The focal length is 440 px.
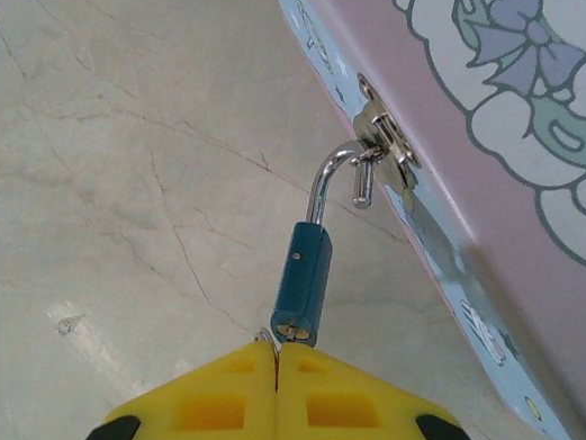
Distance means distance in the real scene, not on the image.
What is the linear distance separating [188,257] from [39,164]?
7.4 centimetres

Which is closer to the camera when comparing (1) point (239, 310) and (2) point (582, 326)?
(2) point (582, 326)

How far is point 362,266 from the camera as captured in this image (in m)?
0.147

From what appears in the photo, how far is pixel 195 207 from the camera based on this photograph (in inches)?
6.21

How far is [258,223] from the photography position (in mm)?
154

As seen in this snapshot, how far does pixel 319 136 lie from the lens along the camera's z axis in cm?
15.6

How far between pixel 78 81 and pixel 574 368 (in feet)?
0.605

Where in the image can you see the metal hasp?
(386, 143)

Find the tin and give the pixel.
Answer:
(499,99)

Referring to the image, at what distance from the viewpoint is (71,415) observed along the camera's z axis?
15.2 cm

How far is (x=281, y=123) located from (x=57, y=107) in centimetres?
9.3

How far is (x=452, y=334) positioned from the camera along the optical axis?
0.140 m

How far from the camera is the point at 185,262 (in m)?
0.155

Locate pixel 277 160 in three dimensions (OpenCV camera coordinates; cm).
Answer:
(-0.6, -2.1, 15.6)

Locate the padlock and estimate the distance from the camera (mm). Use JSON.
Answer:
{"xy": [303, 274], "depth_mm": 94}

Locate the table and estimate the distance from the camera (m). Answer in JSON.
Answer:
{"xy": [62, 155], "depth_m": 0.169}

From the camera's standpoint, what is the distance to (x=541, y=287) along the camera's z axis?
0.067m

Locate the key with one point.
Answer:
(263, 343)

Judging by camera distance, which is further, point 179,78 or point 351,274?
point 179,78

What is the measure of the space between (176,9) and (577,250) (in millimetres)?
164

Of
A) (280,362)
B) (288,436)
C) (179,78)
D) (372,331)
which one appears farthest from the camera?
(179,78)

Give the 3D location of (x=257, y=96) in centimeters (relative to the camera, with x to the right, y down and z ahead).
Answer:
(-1.3, -4.6, 16.1)
